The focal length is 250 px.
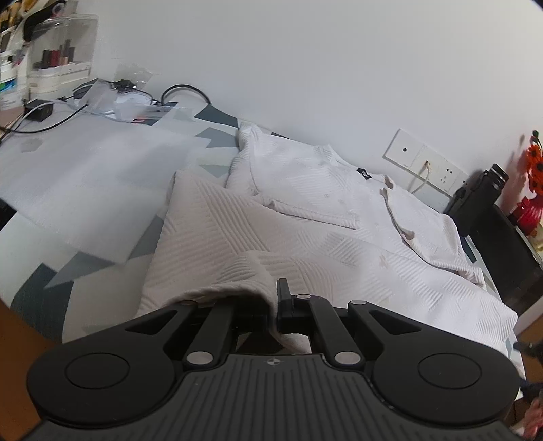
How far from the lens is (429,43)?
42.0cm

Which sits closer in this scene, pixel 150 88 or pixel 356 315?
pixel 356 315

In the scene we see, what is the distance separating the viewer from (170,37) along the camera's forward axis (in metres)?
0.48

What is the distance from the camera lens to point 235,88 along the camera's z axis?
0.57 metres

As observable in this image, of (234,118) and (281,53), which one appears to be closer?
(281,53)

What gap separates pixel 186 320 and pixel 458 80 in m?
0.78

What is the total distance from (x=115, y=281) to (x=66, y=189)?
0.539 feet

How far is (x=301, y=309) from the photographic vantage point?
108 millimetres

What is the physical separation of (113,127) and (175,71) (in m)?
0.26

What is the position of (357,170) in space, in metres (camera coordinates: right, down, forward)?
(0.217, -0.141, 0.607)

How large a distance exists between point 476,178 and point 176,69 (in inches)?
37.43

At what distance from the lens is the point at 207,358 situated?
2.44 inches

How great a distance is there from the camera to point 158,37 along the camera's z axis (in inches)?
18.84

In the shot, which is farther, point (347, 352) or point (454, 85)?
point (454, 85)

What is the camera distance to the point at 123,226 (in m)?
0.26

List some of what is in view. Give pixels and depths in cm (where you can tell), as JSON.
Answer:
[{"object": "desk", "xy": [30, 271]}, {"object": "plain white wall", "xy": [305, 68], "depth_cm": 52.3}]

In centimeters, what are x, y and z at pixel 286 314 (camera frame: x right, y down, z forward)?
(0.6, 3.8, 10.4)

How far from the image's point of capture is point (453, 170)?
24.23 inches
